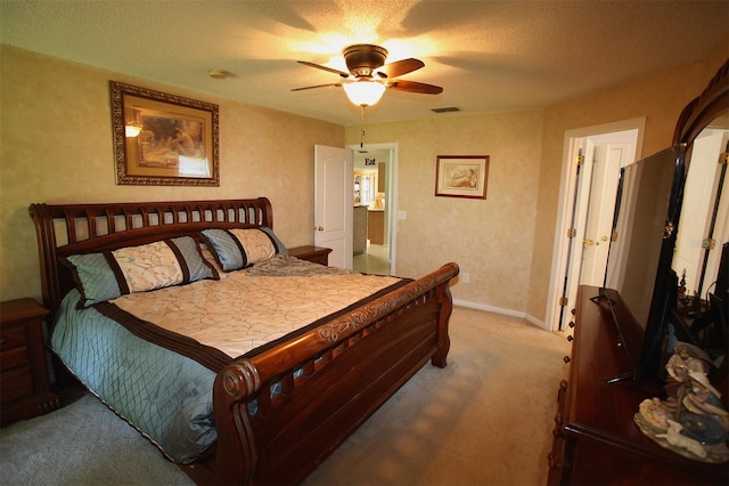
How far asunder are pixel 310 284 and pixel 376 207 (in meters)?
7.66

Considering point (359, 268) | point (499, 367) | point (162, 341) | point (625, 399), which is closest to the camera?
point (625, 399)

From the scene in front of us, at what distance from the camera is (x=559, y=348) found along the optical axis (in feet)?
11.1

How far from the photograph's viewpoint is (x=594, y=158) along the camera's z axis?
3555mm

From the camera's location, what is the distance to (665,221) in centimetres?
125

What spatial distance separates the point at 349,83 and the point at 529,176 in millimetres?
2692

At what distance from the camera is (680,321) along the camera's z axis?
4.50 ft

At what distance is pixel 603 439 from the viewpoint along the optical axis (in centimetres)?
104

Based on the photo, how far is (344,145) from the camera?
521cm

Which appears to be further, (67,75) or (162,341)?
(67,75)

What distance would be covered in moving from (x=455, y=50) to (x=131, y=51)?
2.15 metres

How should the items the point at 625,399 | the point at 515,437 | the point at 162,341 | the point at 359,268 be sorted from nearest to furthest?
the point at 625,399, the point at 162,341, the point at 515,437, the point at 359,268

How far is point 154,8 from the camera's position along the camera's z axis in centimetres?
177

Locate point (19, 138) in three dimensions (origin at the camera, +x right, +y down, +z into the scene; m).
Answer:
(-2.35, -0.71, 2.39)

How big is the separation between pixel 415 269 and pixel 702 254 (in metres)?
3.31

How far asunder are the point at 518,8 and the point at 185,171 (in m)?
2.99

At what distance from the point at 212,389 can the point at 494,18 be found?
7.19ft

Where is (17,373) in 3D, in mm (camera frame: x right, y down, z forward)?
(-2159, 812, 2180)

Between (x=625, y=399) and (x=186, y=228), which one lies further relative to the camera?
(x=186, y=228)

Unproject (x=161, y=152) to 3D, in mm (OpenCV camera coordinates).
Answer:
(-1820, -811, 3135)

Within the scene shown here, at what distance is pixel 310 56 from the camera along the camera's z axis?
239cm

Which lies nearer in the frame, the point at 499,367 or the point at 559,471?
the point at 559,471

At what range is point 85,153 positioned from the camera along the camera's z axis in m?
2.71
